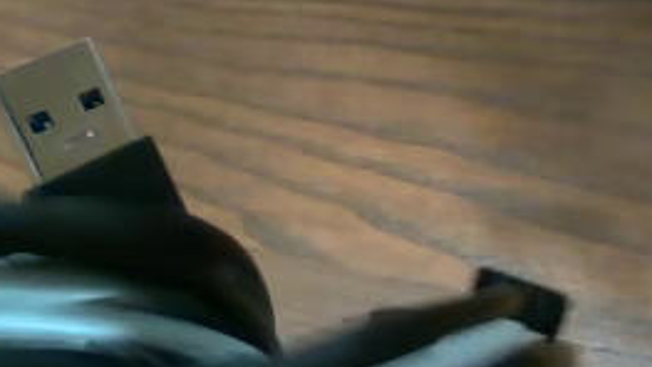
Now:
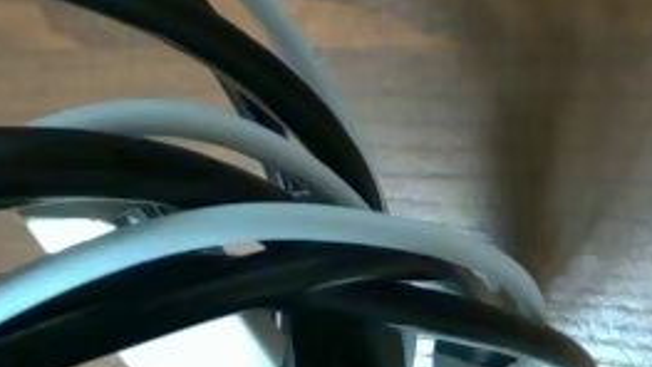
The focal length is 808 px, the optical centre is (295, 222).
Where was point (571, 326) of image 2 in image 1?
out of view
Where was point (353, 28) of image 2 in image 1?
[464, 276]
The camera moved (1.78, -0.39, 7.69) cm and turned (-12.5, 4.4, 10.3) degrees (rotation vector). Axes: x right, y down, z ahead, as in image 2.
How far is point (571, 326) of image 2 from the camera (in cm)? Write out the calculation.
Match in image 1: out of view, so can't triangulate
Depth ~ 16.3 cm
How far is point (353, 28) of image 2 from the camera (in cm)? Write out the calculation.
Match in image 1: (464, 276)
Lens distortion: small
Corrected for the turn = (464, 276) rotated by (12.5, -4.4, -10.3) degrees = (393, 74)
Disparity in y = 74 - 28 = 46 px
Pixels from centre = 74 - 222 = -148 px
Depth = (focal length * move down - pixels from centre * move ahead) / disparity = (808 * (-0.39) - (-148) * 7.69) / 46 = (-315.12 - (-1138.12)) / 46 = 823 / 46 = 17.9 cm
